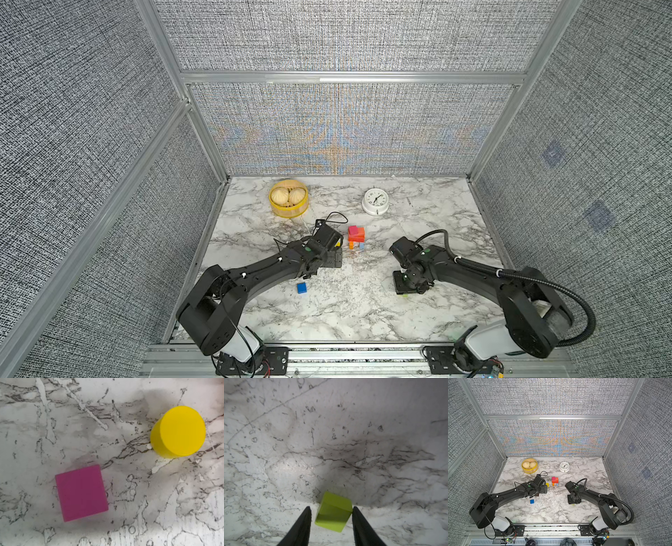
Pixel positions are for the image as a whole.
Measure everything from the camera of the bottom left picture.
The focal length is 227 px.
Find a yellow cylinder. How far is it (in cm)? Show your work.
Position in the image: (178, 431)
Opposite edges: (162, 417), (196, 452)
Apparent size = sqrt((196 - 162)^2 + (452 - 417)^2) = 49 px
True size: about 2.9 cm
Depth = focal length * true size / apparent size = 227 * 2.9 / 49 = 13.4 cm
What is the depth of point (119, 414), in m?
0.17
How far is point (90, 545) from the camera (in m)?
0.16
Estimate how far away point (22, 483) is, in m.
0.16
